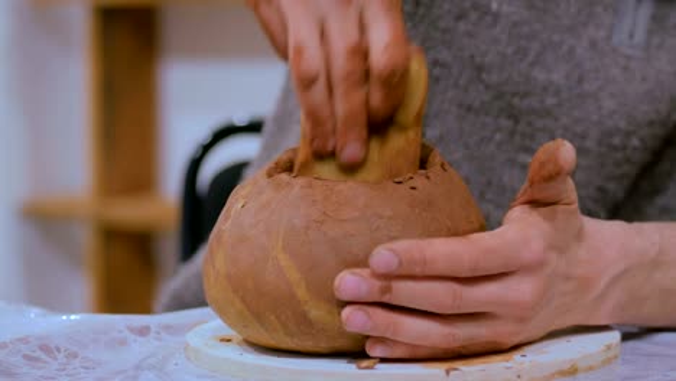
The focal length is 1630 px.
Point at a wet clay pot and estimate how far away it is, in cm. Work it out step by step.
Location: (325, 231)
Endpoints: (218, 315), (435, 150)
Span in pixels = sqrt((435 - 218)**2 + (315 - 150)**2) = 273 px
Physical span ~ 16.0 cm
Distance from the camera = focal length * physical span / span in pixels = 1630 * 16.0 / 273 = 95.5 cm
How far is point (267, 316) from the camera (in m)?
0.954
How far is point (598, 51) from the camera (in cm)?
129.0
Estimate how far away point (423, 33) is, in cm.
134.3
